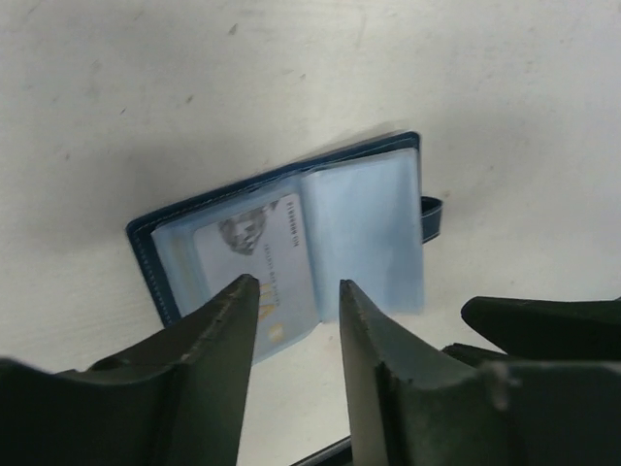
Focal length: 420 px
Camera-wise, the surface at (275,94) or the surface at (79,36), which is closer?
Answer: surface at (79,36)
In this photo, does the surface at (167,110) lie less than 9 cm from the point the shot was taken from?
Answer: No.
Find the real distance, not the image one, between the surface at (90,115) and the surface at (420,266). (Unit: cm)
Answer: 19.2
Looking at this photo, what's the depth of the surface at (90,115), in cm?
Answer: 15.9
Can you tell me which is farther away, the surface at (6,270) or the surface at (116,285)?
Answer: surface at (116,285)
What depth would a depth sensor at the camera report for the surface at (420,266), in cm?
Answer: 25.7
